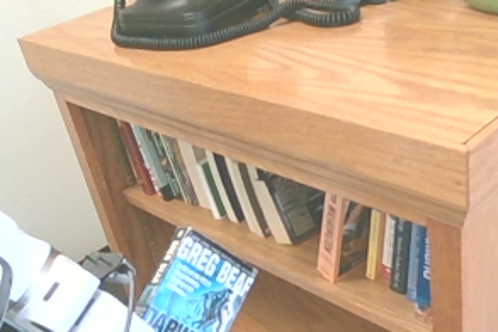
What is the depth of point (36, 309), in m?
0.647
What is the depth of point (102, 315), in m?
0.639
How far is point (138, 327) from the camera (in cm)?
65.2
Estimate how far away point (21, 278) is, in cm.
64.4
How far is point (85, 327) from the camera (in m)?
0.634
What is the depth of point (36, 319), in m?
0.640
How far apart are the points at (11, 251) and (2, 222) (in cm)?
3.0
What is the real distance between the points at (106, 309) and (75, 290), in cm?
3.3
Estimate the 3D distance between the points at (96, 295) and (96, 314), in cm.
1.8
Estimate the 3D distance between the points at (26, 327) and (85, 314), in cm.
6.7
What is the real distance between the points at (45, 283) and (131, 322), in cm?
9.4
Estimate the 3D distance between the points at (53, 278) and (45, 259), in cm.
2.1
